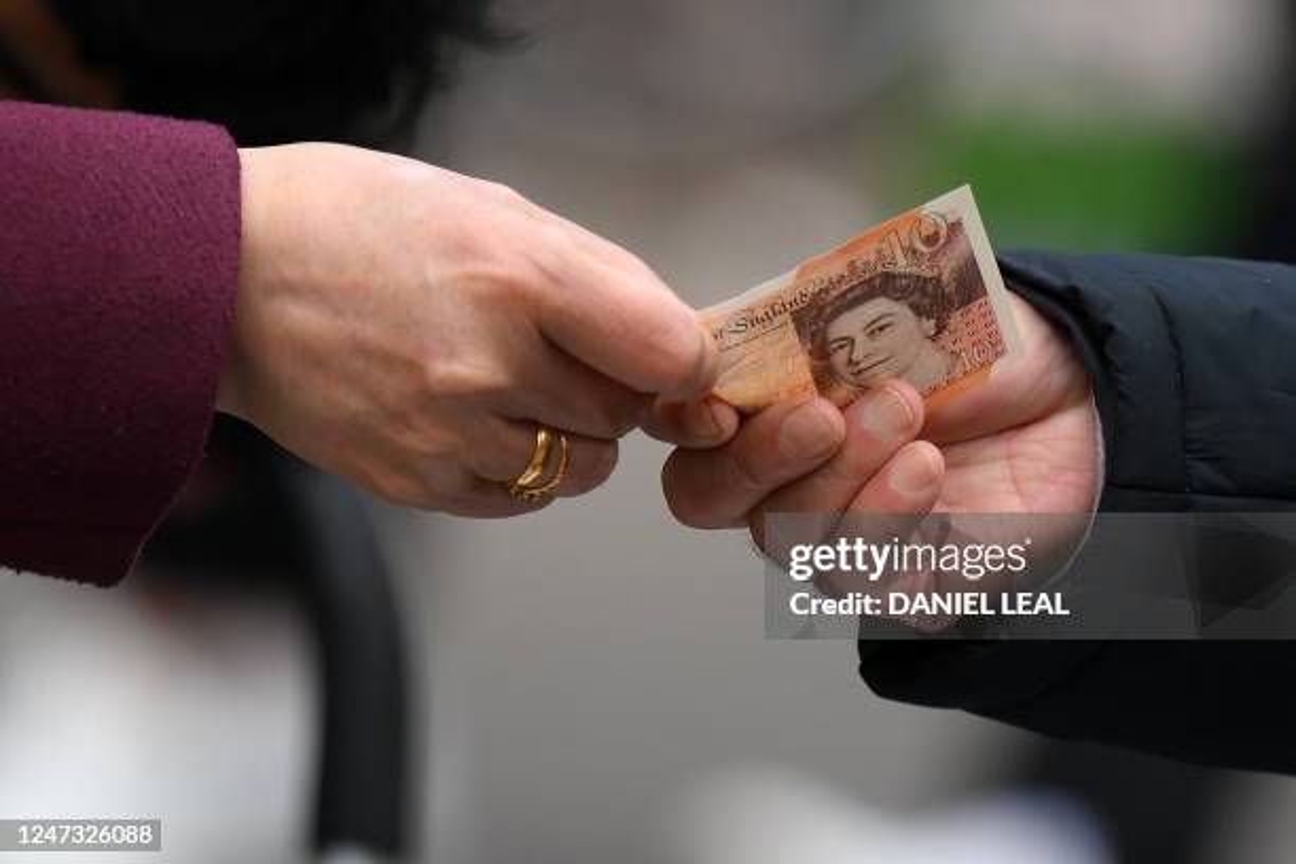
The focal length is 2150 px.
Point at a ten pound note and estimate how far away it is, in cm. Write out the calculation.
Pixel: (871, 314)
Endpoints: (723, 361), (998, 272)
Size in pixels = sqrt((998 - 723)^2 + (361 - 272)^2) = 289 px
Actual size: about 8.0 cm
Distance from the camera = focal length * actual size / size in pixels = 2150 * 8.0 / 289 = 59.5 cm
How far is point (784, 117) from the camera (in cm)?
76.9
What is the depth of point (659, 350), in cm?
52.7
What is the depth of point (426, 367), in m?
0.526
